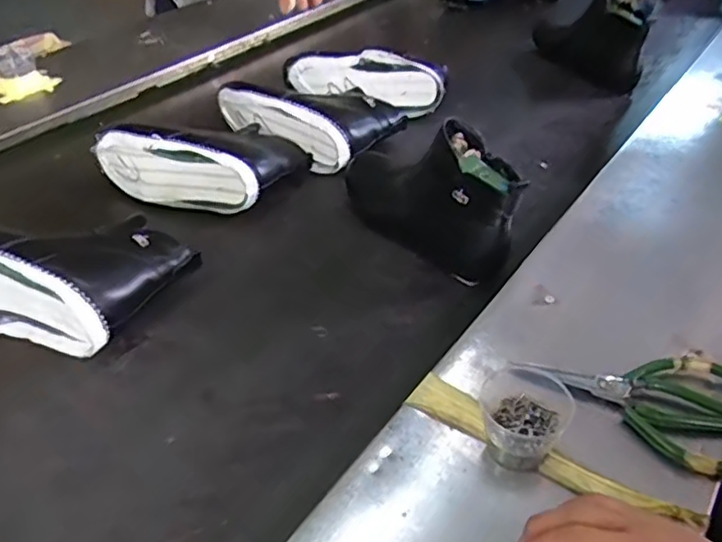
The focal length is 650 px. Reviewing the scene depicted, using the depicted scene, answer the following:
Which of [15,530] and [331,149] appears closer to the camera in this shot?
[15,530]

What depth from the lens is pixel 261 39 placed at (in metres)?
1.15

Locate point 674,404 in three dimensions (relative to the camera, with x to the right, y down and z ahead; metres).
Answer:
(0.239, 0.102, 0.482)

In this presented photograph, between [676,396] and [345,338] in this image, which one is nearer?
[676,396]

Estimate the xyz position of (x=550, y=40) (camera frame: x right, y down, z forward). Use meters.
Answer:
(0.311, -0.377, 1.043)

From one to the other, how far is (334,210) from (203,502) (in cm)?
39.1

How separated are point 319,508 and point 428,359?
0.18m

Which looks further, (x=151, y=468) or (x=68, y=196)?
(x=68, y=196)

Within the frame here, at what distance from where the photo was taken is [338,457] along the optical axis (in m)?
0.52

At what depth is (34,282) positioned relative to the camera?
1.869 ft

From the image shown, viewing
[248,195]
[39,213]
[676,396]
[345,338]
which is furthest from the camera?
[39,213]

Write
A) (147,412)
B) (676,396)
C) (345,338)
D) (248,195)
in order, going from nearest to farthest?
(676,396)
(147,412)
(345,338)
(248,195)

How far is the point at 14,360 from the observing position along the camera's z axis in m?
0.60

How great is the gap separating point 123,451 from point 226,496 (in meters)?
0.10

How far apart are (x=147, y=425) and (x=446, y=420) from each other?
246 mm

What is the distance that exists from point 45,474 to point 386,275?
14.06 inches

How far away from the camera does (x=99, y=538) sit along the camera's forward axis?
0.47 meters

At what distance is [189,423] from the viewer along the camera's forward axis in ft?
1.77

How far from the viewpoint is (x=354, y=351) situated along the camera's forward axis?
0.60m

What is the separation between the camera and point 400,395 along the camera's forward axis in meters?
0.57

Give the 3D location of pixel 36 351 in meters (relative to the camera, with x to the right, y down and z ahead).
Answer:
(-0.296, 0.074, 0.610)

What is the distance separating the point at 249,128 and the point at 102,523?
1.694 ft

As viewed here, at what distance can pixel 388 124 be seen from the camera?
84.6cm
